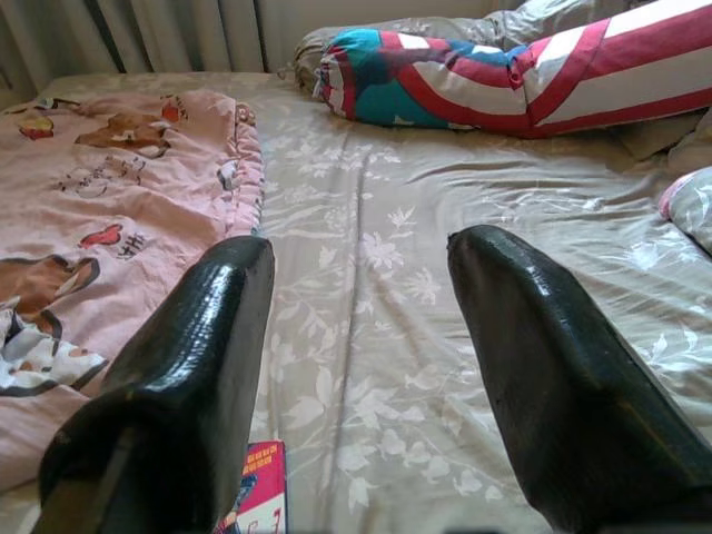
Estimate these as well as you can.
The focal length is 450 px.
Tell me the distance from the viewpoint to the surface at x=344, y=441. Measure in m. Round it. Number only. 0.44
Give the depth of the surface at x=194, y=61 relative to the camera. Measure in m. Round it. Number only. 1.36
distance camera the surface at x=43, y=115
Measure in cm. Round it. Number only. 98
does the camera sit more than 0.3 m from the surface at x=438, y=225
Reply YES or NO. YES
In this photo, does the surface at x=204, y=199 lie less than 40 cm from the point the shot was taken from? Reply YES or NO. NO
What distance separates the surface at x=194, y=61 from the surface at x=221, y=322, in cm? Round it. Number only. 152
